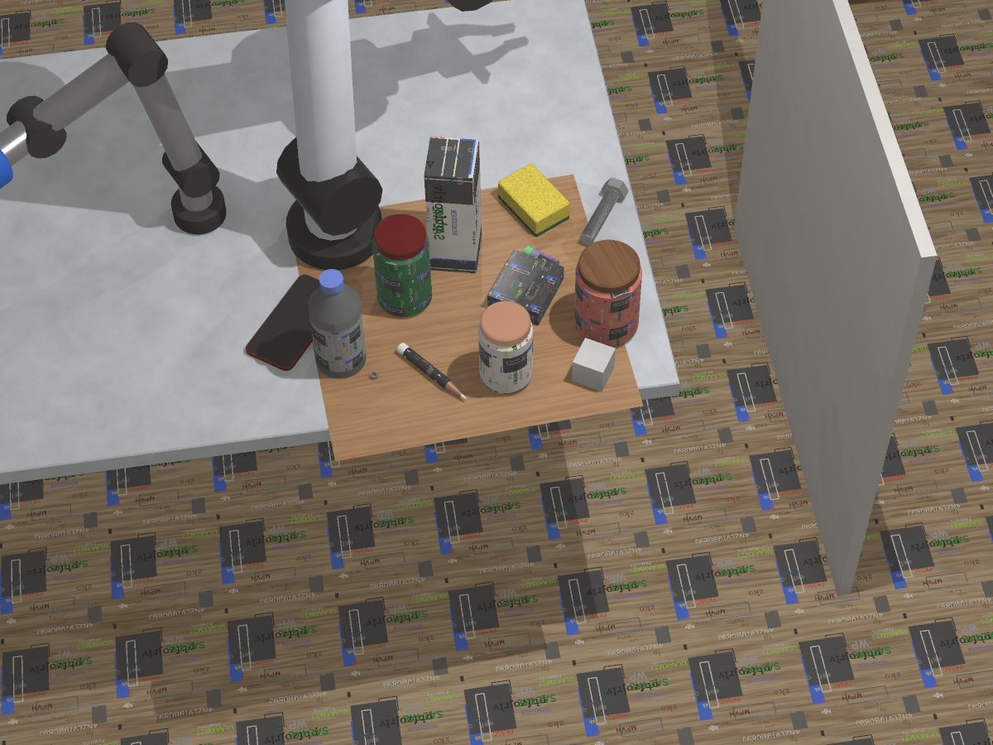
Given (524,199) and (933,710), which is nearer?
(524,199)

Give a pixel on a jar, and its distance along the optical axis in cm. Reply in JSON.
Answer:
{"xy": [506, 347], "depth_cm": 262.5}

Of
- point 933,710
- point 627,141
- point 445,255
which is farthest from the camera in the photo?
point 627,141

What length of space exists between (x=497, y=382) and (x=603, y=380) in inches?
5.42

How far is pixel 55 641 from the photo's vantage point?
321.6 cm

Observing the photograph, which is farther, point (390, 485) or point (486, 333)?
point (390, 485)

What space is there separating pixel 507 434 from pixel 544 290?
691mm

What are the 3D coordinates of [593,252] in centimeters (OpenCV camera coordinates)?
(12.5, -15.5, 267.7)

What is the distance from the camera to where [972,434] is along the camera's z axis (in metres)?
3.417

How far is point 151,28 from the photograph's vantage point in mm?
3979

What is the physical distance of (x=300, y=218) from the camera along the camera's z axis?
2841mm

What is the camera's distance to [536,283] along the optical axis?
9.118 feet

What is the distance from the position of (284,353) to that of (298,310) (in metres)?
0.072

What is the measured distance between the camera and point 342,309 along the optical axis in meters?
2.625

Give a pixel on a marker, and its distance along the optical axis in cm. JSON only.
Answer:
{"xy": [428, 369], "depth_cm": 271.7}

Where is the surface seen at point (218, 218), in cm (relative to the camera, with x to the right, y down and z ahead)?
(-38.2, -21.2, 286.2)

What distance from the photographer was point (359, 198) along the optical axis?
274.9 centimetres

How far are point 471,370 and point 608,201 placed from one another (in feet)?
1.073

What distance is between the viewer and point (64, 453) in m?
2.665
